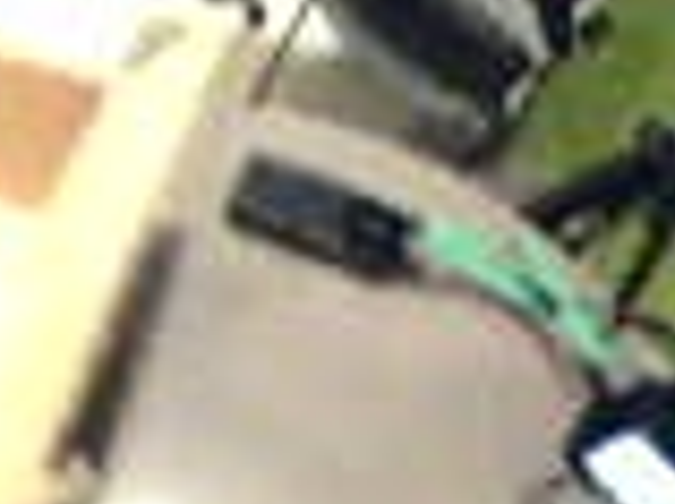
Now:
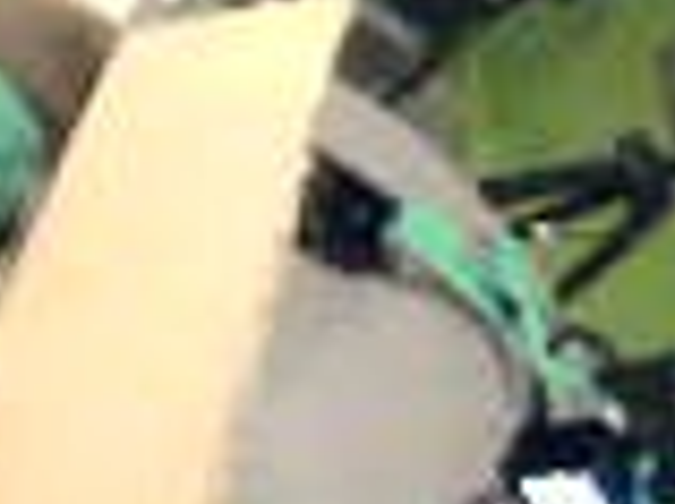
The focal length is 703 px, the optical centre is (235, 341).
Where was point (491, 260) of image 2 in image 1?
[527, 260]
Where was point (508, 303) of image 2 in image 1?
[547, 298]
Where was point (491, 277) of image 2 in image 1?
[530, 275]
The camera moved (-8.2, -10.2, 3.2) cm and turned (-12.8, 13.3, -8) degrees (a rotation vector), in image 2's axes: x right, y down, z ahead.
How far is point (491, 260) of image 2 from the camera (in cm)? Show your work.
Same point in image 1: (527, 260)
Lens distortion: too large to triangulate
Depth ≈ 54.2 cm
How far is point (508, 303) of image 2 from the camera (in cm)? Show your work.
Same point in image 1: (547, 298)
Lens distortion: too large to triangulate
Depth ≈ 54.2 cm
